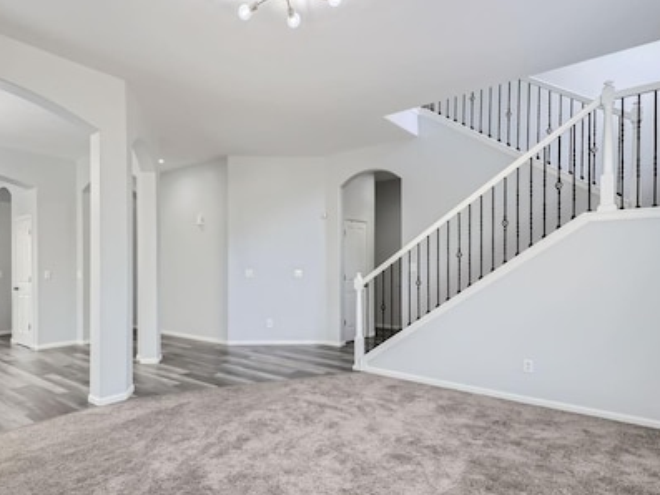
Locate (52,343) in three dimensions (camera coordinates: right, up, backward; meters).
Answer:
(-4.38, -1.50, -6.30)

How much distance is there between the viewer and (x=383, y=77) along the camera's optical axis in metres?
4.49

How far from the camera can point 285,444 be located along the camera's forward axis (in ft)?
10.2

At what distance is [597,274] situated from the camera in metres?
4.20

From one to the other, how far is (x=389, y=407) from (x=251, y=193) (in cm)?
424

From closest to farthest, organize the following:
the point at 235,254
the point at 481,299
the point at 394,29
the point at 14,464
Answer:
the point at 14,464, the point at 394,29, the point at 481,299, the point at 235,254

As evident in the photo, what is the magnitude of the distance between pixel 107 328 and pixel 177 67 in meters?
2.46

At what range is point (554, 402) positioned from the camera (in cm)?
432

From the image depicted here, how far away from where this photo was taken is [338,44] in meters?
3.75

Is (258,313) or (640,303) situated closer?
(640,303)

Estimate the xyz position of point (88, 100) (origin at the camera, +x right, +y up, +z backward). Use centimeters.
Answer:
(-219, 133, -377)

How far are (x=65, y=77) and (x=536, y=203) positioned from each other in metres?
5.32

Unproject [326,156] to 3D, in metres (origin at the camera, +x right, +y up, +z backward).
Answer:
(-0.12, 1.44, -7.32)

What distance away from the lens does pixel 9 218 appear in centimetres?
765

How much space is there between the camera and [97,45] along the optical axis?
340 centimetres

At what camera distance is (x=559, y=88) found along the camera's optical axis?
232 inches

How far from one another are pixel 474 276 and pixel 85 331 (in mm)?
5976

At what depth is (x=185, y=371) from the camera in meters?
5.13

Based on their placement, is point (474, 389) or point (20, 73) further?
point (474, 389)

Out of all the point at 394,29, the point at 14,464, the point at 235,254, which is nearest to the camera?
the point at 14,464

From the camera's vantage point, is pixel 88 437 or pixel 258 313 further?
pixel 258 313

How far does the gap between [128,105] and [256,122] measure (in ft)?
5.50

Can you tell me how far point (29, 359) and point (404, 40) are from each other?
588cm
